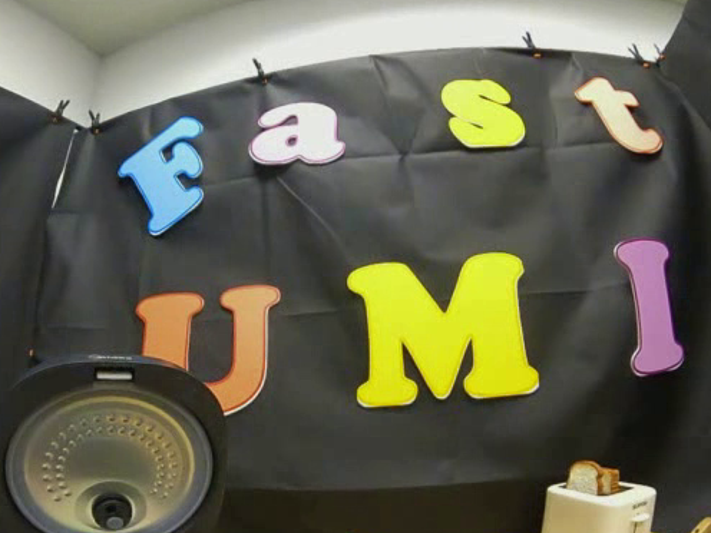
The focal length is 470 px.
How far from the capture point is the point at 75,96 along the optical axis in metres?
1.527

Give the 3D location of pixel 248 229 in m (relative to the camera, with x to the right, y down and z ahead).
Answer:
(-0.218, -0.090, 0.937)

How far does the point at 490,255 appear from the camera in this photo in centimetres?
81.2

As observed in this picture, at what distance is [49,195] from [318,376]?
2.899 feet

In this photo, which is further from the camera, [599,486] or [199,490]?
[599,486]

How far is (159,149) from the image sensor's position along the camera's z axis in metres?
1.058

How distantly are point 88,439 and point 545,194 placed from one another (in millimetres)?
873

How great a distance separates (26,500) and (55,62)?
1.942 meters

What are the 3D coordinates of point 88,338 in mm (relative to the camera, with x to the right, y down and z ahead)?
(-571, 162, 846)

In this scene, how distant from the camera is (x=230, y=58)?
148.0 centimetres

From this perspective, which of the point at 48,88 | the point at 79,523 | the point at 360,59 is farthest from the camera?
the point at 48,88

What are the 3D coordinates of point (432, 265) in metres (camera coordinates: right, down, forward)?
(0.139, -0.005, 0.822)

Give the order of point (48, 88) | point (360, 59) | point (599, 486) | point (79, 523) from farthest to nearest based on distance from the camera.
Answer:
point (48, 88) → point (360, 59) → point (599, 486) → point (79, 523)

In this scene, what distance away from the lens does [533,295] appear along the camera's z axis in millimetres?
774

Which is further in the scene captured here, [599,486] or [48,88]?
[48,88]

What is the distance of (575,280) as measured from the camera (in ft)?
2.536

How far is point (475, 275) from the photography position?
2.635 feet

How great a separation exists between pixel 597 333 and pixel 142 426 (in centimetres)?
73.8

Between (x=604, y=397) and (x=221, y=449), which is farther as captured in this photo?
(x=604, y=397)

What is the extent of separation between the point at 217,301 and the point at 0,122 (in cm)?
80.4

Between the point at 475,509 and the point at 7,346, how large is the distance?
1034 mm

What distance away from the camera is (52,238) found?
95.1cm

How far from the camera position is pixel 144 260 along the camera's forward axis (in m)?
0.953
